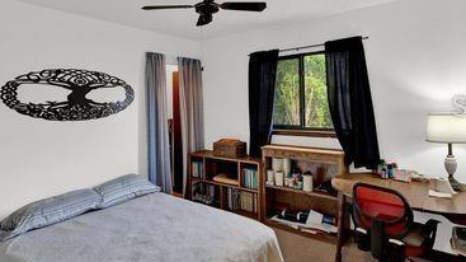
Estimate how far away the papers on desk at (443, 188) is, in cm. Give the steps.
Edge pixels: (428, 191), (454, 191)
Physical span: about 20.8 cm
Span in the image = 454 - 428 = 26 px
Focal length: about 280 px
Distance from the camera = focal length * physical span / span in the image = 280 * 20.8 / 26 = 224.0 cm
